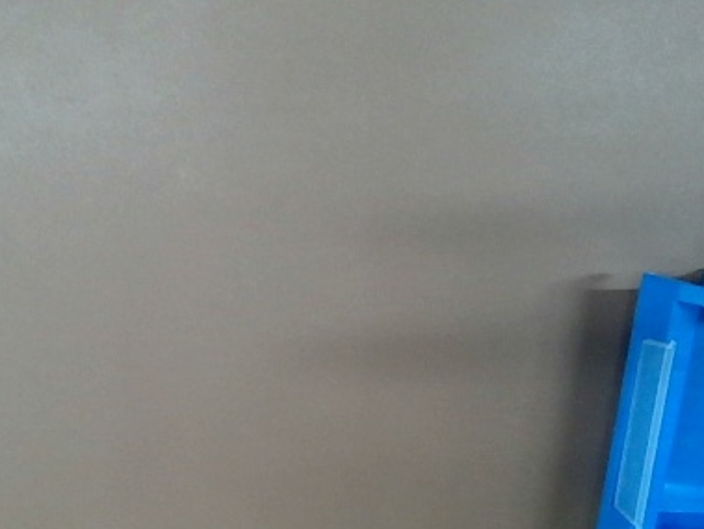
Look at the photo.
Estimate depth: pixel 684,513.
66.9 cm.
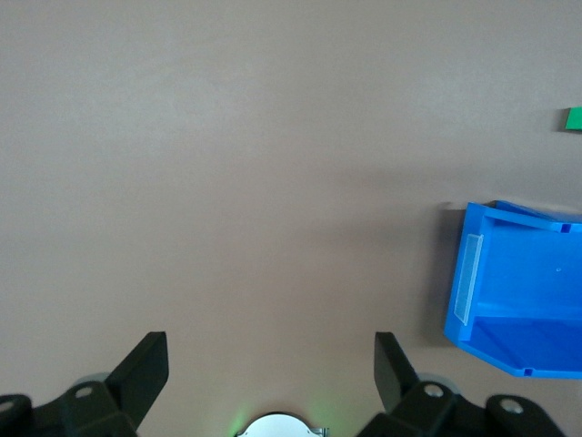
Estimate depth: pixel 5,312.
65.1 cm.
